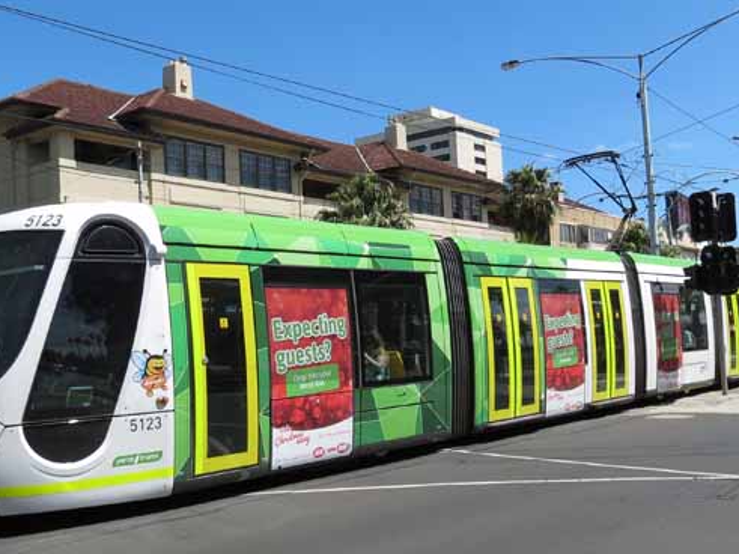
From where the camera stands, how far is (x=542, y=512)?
8.05 m

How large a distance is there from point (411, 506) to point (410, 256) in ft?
13.7

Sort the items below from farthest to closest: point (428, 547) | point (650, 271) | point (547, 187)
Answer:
point (547, 187)
point (650, 271)
point (428, 547)

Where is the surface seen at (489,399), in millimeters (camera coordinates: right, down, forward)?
(1698, 1734, 13059)

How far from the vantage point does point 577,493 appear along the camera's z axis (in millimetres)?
8951

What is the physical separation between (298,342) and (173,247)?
1885mm

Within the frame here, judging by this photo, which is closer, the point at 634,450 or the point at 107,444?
the point at 107,444

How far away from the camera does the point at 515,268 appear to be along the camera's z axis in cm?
1400

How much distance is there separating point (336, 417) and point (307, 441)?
518 millimetres

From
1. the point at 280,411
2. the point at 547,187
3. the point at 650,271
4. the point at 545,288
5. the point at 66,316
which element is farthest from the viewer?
the point at 547,187

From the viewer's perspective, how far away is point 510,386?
531 inches

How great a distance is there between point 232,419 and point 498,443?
210 inches

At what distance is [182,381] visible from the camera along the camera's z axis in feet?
28.5

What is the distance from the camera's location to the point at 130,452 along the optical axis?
8277mm

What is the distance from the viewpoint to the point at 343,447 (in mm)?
10505

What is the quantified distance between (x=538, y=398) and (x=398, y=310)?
3657 millimetres

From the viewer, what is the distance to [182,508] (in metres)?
8.97

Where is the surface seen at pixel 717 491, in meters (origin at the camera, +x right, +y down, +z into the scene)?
(3.27, 2.02, 8.79)

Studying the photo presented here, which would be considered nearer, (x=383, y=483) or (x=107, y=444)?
(x=107, y=444)

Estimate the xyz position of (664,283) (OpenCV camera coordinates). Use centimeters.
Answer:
(584, 13, 1849)

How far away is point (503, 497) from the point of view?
348 inches

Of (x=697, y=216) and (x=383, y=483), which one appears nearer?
(x=383, y=483)

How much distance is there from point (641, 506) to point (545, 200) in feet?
132
